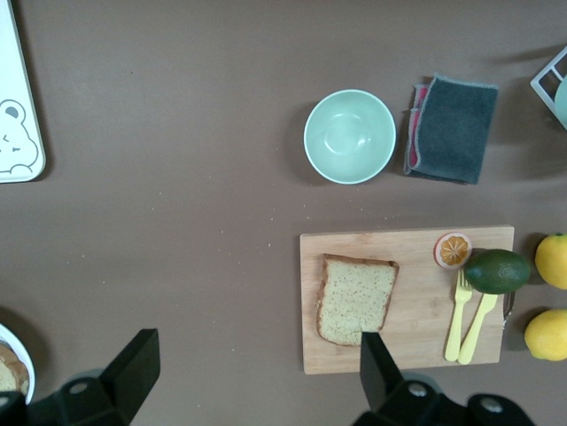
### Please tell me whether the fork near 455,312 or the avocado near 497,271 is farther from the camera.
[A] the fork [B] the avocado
[A] the fork

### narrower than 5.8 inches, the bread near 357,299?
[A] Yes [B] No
[A] Yes

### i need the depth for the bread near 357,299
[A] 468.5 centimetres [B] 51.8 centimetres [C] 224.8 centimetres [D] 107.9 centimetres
[B] 51.8 centimetres

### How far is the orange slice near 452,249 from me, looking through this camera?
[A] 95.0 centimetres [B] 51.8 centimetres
[B] 51.8 centimetres

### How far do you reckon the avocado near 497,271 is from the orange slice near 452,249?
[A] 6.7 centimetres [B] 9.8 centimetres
[A] 6.7 centimetres

